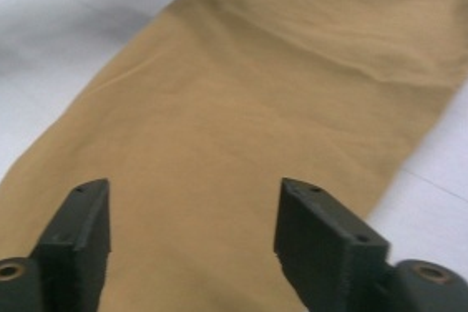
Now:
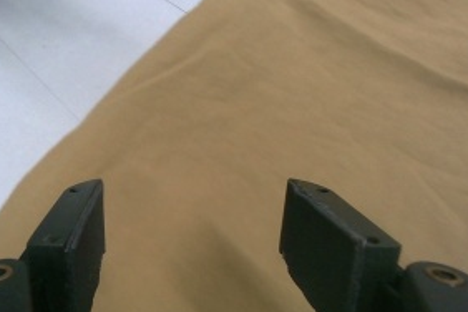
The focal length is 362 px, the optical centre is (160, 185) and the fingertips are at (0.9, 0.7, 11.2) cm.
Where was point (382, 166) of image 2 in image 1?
[300, 133]
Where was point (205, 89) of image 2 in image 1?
[158, 85]
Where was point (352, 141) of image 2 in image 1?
[277, 117]
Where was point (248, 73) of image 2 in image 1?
[191, 72]
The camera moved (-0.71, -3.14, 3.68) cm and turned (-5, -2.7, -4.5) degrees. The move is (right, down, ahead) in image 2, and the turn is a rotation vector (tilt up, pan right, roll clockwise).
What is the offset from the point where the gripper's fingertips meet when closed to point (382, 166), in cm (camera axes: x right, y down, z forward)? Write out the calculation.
In image 1: (300, 133)
Lens distortion: small
Without the rotation = (300, 133) rotated by (5, 2.7, 4.5) degrees = (327, 111)
Disparity in x = 327 - 382 = -55 px
Pixels from centre = 327 - 160 = 167 px
Depth = (focal length · move right - pixels from centre · move ahead) / disparity = (362 · (-0.71) - 167 · 3.68) / (-55) = (-257.02 - 614.56) / (-55) = -871.58 / (-55) = 15.8 cm
Right of the camera = (x - centre x) · depth / focal length = (382 - 160) · 15.8 / 362 = 9.7 cm
Down from the camera = (y - centre y) · depth / focal length = (166 - 185) · 15.8 / 362 = -0.8 cm
Offset = (right, down, depth) - fingertips = (9.7, -0.8, 15.8) - (0.9, 0.7, 11.2) = (8.8, -1.5, 4.6) cm
Would the fingertips close on that exact spot? no
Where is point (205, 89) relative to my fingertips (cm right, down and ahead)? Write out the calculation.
In image 1: (158, 85)
Lens distortion: small
Without the rotation = (158, 85) rotated by (5, 2.7, 4.5) degrees = (185, 51)
Disparity in y = 51 - 89 = -38 px
Pixels from centre = 51 - 185 = -134 px
Depth = (focal length · move down - pixels from centre · move ahead) / disparity = (362 · (-3.14) - (-134) · 3.68) / (-38) = (-1136.68 - (-493.12)) / (-38) = -643.56 / (-38) = 16.9 cm
Right of the camera = (x - centre x) · depth / focal length = (205 - 160) · 16.9 / 362 = 2.1 cm
Down from the camera = (y - centre y) · depth / focal length = (89 - 185) · 16.9 / 362 = -4.5 cm
Offset = (right, down, depth) - fingertips = (2.1, -4.5, 16.9) - (0.9, 0.7, 11.2) = (1.2, -5.2, 5.7) cm
Would the fingertips close on that exact spot? no
